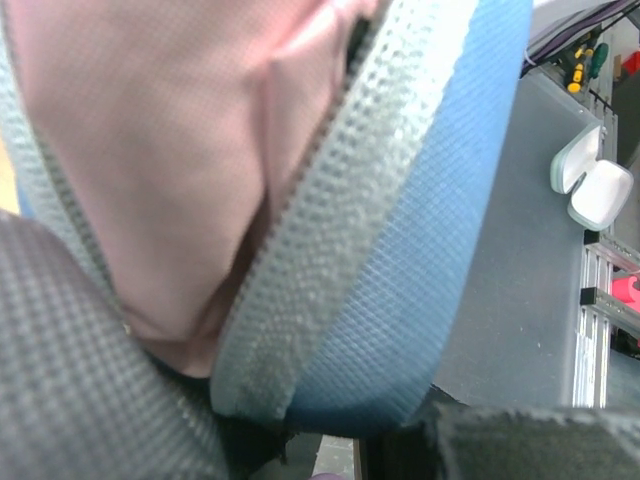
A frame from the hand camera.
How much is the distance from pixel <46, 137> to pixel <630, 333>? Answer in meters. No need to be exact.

My estimate is 0.89 meters.

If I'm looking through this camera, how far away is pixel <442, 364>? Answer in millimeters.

It's 535 millimeters away.

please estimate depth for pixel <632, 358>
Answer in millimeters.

Its depth is about 787 millimeters.

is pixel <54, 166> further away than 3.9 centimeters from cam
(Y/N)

Y

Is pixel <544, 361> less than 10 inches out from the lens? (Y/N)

N

